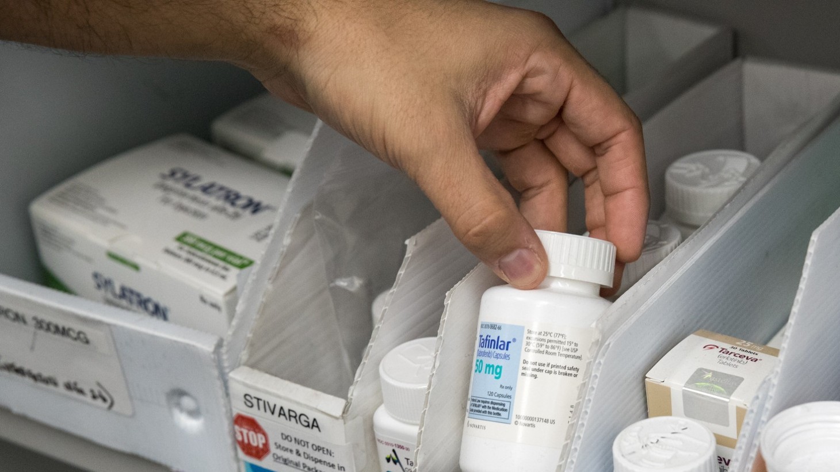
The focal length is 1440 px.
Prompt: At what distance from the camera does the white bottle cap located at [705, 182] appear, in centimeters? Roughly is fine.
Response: 74 cm.

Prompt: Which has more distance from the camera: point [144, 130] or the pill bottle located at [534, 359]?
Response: Point [144, 130].

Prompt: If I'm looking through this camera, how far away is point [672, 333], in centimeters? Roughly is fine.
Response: 62 cm.

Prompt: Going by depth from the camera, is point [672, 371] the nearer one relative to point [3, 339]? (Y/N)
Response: Y.

